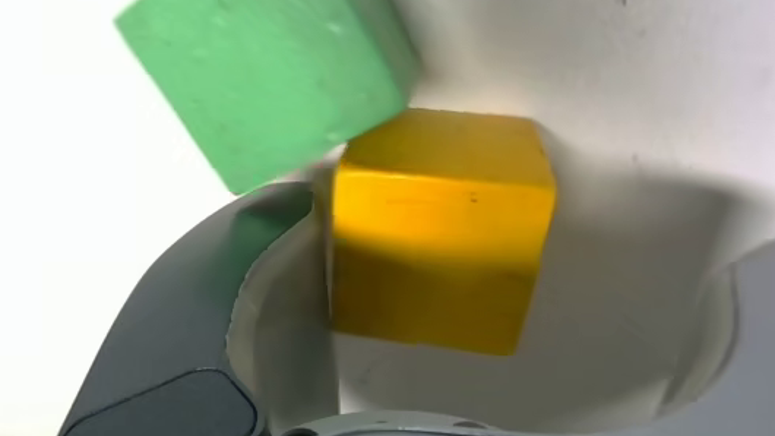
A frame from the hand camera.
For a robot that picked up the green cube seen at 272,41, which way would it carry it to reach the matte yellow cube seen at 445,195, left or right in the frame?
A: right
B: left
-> A: right
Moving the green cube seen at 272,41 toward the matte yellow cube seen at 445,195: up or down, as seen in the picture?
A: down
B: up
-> A: down
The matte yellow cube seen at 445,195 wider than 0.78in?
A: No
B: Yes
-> B: Yes
